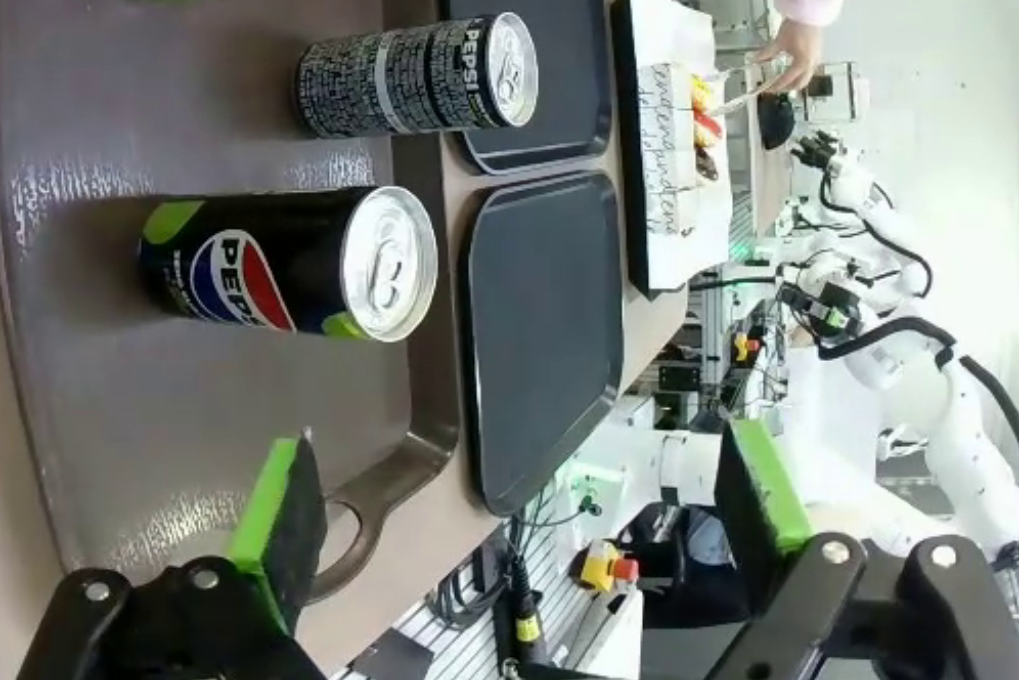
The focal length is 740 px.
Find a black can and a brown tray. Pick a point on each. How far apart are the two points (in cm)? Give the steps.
Black can: pixel (449, 74), depth ≈ 31.0 cm
Brown tray: pixel (121, 99), depth ≈ 27.2 cm
Gap in the image plane ≈ 13.2 cm
Depth gap = 31.0 - 27.2 = 3.8 cm
Distance = √(gap in the image plane² + depth gap²) = √(13.2² + 3.8²) = 13.7 cm
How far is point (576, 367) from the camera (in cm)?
72.5
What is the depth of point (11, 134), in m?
0.23
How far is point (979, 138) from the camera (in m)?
3.23
